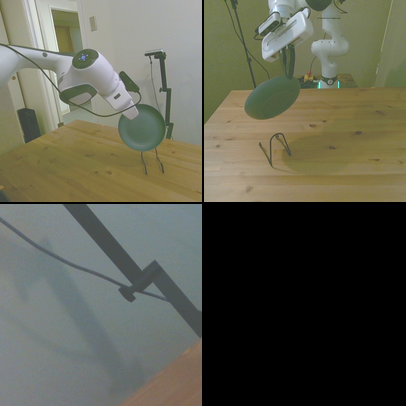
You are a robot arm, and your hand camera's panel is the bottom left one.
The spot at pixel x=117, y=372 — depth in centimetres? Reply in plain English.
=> The camera is separated from the spot at pixel x=117, y=372 by 94.8 centimetres.
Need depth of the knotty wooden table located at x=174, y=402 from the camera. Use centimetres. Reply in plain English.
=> The distance from the camera to the knotty wooden table located at x=174, y=402 comes out to 51.8 centimetres.
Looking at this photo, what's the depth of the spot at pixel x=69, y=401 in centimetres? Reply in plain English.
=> The camera is separated from the spot at pixel x=69, y=401 by 94.8 centimetres.
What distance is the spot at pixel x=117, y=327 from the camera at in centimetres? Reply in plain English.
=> The distance between the lens and the spot at pixel x=117, y=327 is 88.6 centimetres.
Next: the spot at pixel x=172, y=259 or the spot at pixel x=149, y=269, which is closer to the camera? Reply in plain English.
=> Depth-wise, of the spot at pixel x=172, y=259 and the spot at pixel x=149, y=269, the nearer is the spot at pixel x=149, y=269.
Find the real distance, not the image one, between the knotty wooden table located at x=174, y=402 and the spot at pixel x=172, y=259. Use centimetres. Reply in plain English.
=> From the knotty wooden table located at x=174, y=402 to the spot at pixel x=172, y=259 it is 38.4 centimetres.
